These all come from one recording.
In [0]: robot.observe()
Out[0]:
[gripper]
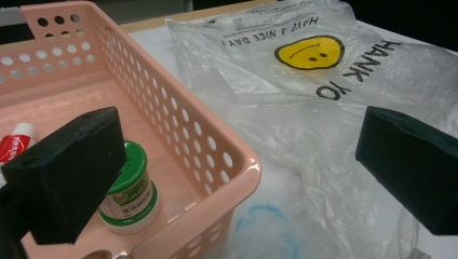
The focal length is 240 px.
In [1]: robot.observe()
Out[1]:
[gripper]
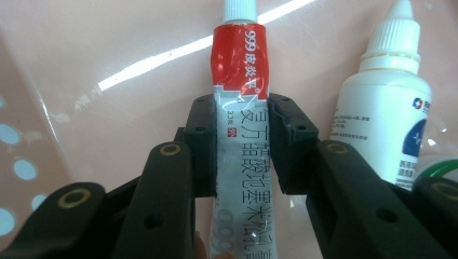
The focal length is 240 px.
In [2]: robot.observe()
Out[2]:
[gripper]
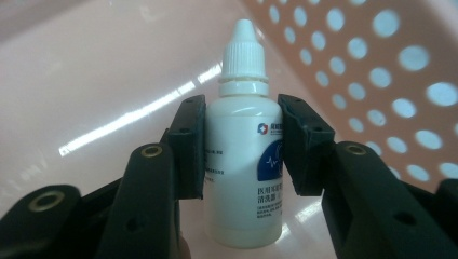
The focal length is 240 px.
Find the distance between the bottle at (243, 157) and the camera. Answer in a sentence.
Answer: From where the picture was taken, the bottle at (243, 157) is about 3.0 inches away.
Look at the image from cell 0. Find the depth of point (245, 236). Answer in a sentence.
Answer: Point (245, 236) lies at roughly 6.6 inches from the camera.
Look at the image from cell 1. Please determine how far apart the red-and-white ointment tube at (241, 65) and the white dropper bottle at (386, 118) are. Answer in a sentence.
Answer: Going straight from the red-and-white ointment tube at (241, 65) to the white dropper bottle at (386, 118) covers 2.1 inches.
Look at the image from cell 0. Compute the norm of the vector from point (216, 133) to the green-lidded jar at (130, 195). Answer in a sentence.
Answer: The 3D distance between point (216, 133) and the green-lidded jar at (130, 195) comes to 2.5 inches.
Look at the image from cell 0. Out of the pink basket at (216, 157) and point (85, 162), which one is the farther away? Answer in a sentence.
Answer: Of the pink basket at (216, 157) and point (85, 162), the one farther from the camera is the pink basket at (216, 157).
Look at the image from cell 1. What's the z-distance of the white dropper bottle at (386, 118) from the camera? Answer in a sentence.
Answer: The depth of the white dropper bottle at (386, 118) is 3.2 inches.
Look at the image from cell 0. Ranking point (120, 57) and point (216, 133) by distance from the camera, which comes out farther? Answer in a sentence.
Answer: Seen from the camera, of point (120, 57) and point (216, 133) the further one is point (120, 57).
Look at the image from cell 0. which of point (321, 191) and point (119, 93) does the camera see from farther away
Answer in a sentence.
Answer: Of the pair point (321, 191) and point (119, 93), the one farther out is point (119, 93).
